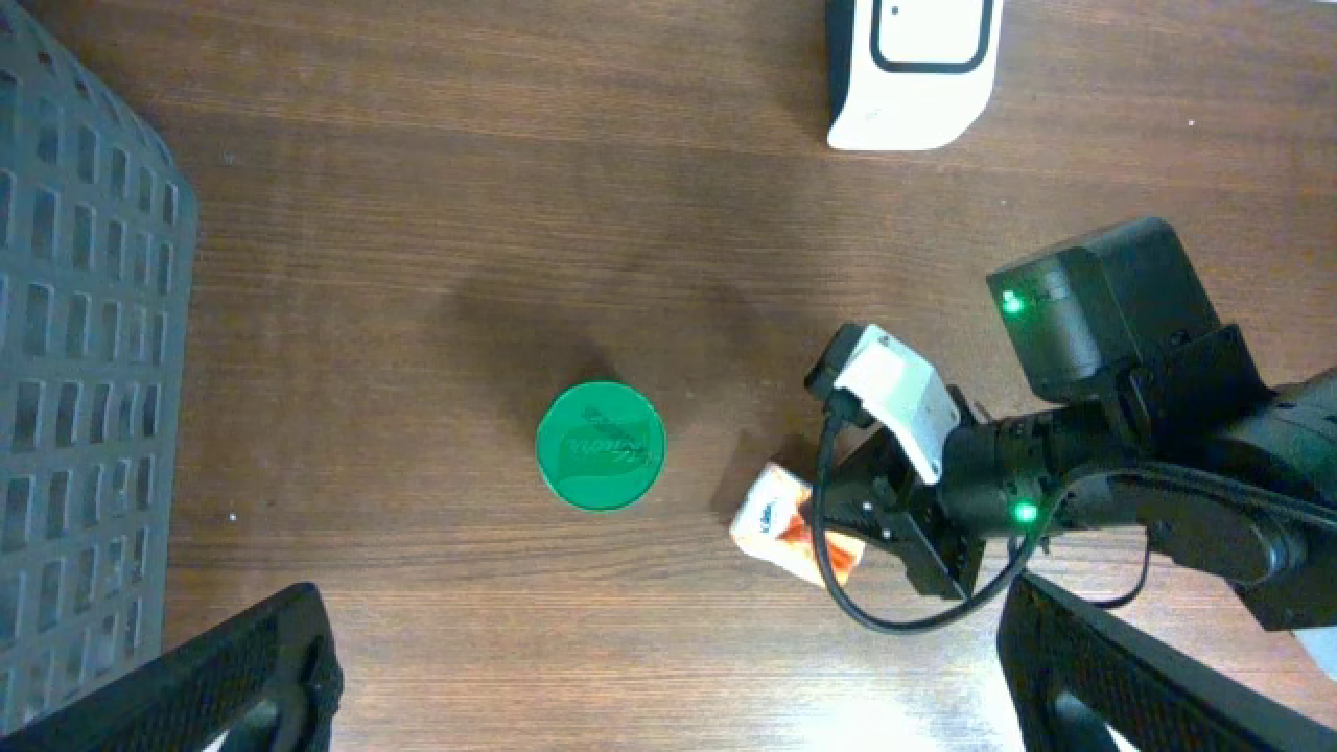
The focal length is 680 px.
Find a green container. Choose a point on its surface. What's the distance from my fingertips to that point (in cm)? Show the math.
Where the fingertips would meet: pixel (664, 617), depth ≈ 9.5 cm
Green container: pixel (600, 445), depth ≈ 34.0 cm
Forward = object depth - fingertip depth = 34.0 - 9.5 = 24.5 cm
Right of the fingertips ≈ -3.4 cm
Down from the fingertips ≈ 0.1 cm
Straight-line distance = sqrt(forward^2 + right^2 + down^2) = sqrt(24.5^2 + (-3.4)^2 + 0.1^2) = 24.7 cm
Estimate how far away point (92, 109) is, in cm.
28.2
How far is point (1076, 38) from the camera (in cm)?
48.2
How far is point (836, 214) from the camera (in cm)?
45.1
